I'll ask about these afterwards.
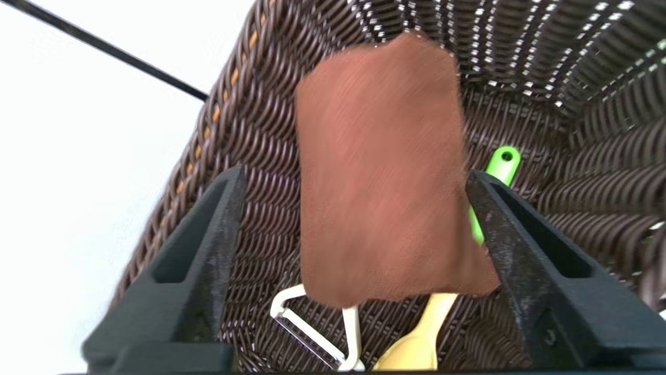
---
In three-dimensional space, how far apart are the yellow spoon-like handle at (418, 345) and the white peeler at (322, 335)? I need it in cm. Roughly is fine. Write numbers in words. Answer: Seven centimetres.
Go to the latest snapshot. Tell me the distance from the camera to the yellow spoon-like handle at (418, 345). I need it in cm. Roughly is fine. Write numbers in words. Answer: Nineteen centimetres.
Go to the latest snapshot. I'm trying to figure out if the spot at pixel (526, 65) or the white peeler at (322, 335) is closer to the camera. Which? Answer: The spot at pixel (526, 65).
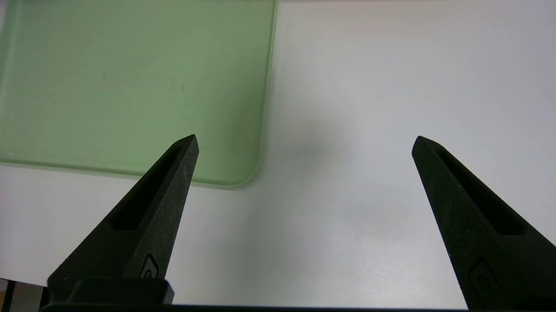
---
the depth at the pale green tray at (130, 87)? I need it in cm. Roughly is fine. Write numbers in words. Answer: Thirty-five centimetres.
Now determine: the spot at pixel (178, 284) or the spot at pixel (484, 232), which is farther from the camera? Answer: The spot at pixel (178, 284).
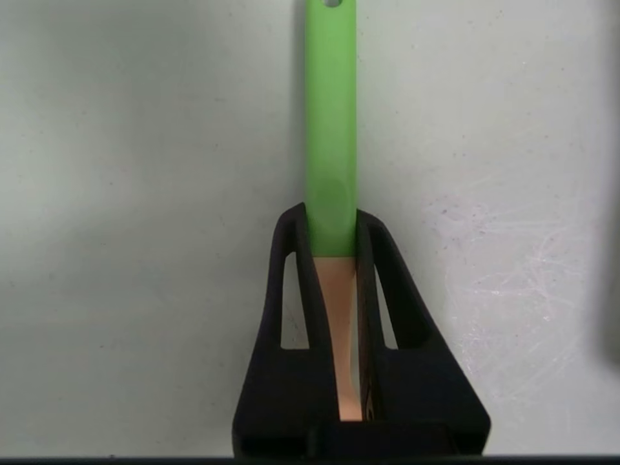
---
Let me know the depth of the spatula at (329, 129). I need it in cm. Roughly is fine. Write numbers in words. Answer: Eleven centimetres.
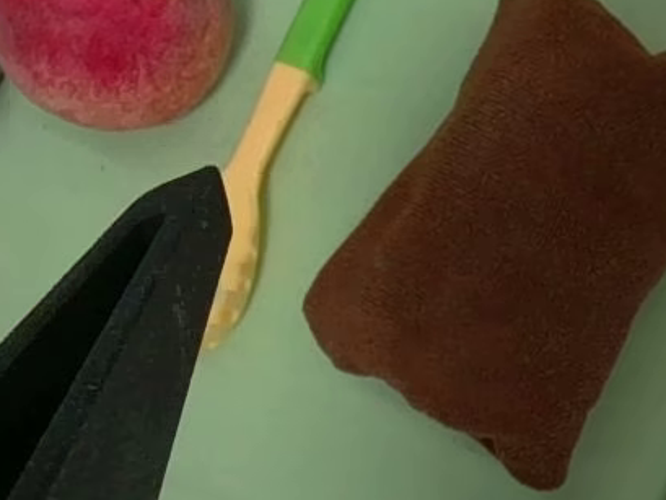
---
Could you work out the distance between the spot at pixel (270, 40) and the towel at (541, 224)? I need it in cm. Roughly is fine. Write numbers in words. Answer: Fifteen centimetres.
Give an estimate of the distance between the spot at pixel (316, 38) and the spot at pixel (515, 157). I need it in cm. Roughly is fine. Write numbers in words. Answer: Eleven centimetres.
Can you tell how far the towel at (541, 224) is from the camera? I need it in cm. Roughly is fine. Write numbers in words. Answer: Twenty-six centimetres.
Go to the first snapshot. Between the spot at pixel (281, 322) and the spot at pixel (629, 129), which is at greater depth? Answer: The spot at pixel (281, 322).
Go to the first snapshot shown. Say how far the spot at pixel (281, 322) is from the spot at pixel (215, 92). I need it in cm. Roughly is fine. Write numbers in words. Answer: Seventeen centimetres.
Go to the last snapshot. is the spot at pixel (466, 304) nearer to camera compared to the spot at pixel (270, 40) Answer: Yes.
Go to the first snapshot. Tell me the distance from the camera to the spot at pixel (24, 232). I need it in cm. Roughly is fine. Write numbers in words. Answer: Fourteen centimetres.
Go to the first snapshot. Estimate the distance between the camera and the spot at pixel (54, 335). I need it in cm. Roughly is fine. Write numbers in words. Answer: Seventeen centimetres.
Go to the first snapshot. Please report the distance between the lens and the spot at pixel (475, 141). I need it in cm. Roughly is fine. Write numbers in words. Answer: Twenty-one centimetres.
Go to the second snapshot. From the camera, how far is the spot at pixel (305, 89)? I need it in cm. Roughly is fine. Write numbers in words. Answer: Thirty-two centimetres.
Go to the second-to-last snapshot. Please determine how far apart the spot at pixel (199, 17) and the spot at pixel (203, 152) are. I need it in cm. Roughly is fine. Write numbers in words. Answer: Four centimetres.
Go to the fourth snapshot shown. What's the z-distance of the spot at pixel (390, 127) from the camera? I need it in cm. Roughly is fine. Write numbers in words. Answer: Thirty-five centimetres.
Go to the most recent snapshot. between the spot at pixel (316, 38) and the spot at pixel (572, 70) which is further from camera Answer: The spot at pixel (316, 38).
